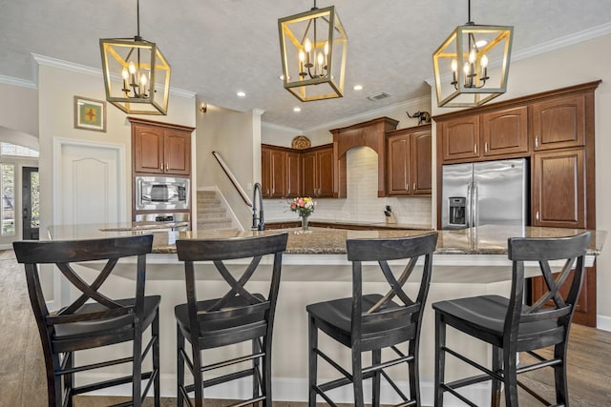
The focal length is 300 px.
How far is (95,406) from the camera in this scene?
6.05 ft

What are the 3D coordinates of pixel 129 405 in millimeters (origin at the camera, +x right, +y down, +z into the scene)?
(-817, 938, 1407)

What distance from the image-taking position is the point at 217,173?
21.4 feet

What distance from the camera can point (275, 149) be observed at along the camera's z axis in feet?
19.4

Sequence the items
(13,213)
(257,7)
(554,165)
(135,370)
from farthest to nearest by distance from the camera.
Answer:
(13,213) > (554,165) > (257,7) > (135,370)

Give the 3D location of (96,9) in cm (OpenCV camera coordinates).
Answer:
(-177, -165, 257)

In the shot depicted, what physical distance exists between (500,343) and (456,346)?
616mm

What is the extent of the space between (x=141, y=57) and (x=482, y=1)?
3.37 meters

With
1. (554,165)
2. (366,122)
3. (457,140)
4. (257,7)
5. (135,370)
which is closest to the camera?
(135,370)

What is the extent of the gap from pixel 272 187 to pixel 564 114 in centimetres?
437

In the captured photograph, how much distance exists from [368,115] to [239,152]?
2.51m

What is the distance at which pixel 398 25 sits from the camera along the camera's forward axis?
2836 millimetres

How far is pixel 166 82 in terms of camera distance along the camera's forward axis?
2.17m

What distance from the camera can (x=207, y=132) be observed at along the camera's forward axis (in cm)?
702

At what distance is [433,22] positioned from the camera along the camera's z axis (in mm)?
2785

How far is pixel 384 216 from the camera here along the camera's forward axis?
546 centimetres

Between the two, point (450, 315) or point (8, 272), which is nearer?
point (450, 315)

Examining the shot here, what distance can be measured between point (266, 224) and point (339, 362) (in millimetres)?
3925

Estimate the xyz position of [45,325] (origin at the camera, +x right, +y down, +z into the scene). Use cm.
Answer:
(-100, 47, 117)

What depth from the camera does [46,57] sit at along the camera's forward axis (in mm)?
3422

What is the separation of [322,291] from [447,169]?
2840 mm

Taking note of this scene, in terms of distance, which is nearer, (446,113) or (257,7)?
(257,7)

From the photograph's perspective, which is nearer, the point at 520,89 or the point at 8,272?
the point at 520,89
